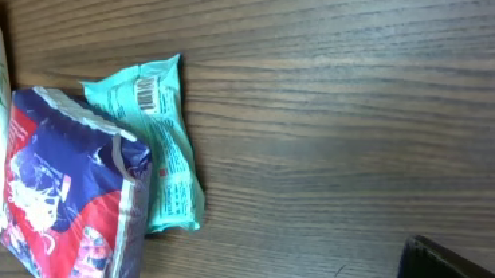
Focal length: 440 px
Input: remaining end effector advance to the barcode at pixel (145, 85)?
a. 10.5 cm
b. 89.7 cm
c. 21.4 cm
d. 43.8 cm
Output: c
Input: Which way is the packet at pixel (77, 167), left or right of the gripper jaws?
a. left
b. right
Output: a
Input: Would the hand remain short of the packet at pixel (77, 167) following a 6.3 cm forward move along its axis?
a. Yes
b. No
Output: a
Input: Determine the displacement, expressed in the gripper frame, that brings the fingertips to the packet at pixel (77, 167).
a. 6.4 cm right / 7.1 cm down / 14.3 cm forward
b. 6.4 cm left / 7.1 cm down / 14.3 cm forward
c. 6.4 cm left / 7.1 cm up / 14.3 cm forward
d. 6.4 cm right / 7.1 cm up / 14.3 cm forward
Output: b
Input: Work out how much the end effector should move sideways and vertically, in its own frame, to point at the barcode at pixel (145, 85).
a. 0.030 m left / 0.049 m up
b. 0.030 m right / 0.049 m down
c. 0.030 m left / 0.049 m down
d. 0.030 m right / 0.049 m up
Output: c
